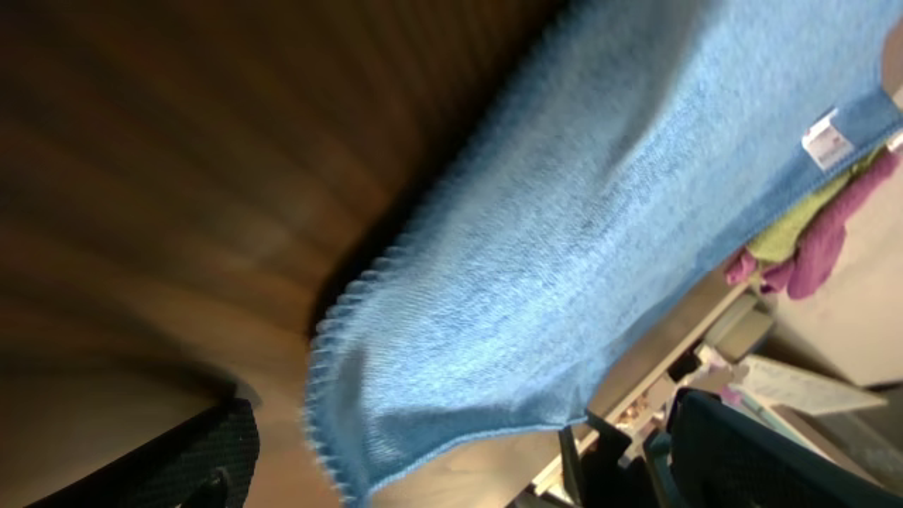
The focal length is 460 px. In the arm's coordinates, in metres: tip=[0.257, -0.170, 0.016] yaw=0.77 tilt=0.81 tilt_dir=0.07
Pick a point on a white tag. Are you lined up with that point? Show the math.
White tag: pixel (828, 147)
Spot straight below the gripper: (378, 324)
Offset right in the picture: about 0.315 m
Offset up in the picture: about -0.097 m, ignoring height (the point only appears above the landing spot because of the viewpoint)
Picture right, in the arm's axes = (cos(yaw), sin(yaw)) = (cos(0.77), sin(0.77)) = (0.718, 0.696)
Picture up, in the arm's axes = (-sin(yaw), cos(yaw)) = (-0.696, 0.718)
Move = offset right * picture right + offset up * picture up = 0.315 * (0.718, 0.696) + (-0.097) * (-0.696, 0.718) = (0.294, 0.150) m
Goal = tip + move = (0.257, -0.170) + (0.294, 0.150) = (0.551, -0.020) m
Distance to move = sqrt(0.294^2 + 0.150^2) = 0.330 m
Lined up (within 0.02 m)? 0.330 >= 0.02, so no
